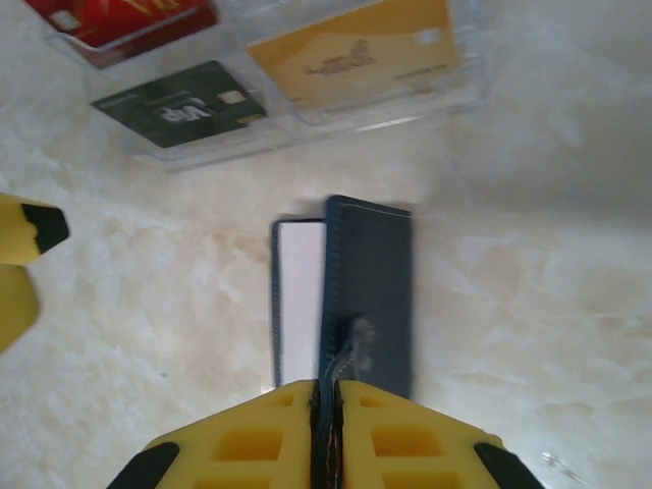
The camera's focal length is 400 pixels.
relative depth the tray at (x=306, y=130) wrt the spot at (x=374, y=229): 63 mm
the cards at (x=351, y=51) range from camera: 177 mm
the spot at (x=369, y=158) distance from lens: 209 mm
the spot at (x=111, y=391) camera range: 286 mm
